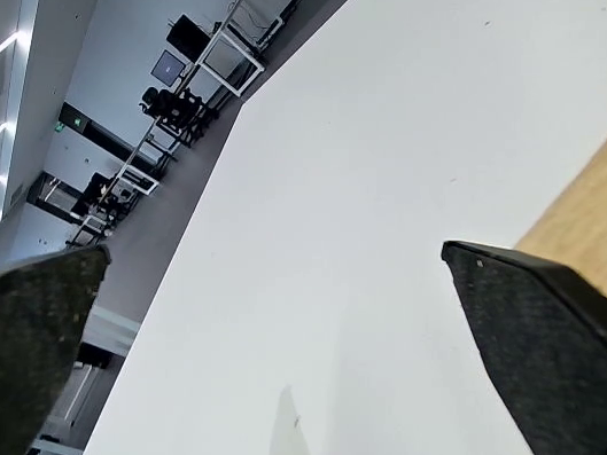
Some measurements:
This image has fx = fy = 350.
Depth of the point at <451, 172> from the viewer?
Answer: 180 millimetres
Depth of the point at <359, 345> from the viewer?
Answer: 157 millimetres
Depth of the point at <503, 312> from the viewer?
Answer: 73 millimetres
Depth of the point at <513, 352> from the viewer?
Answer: 70 millimetres
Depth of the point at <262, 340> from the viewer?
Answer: 221 millimetres
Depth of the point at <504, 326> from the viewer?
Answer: 72 millimetres
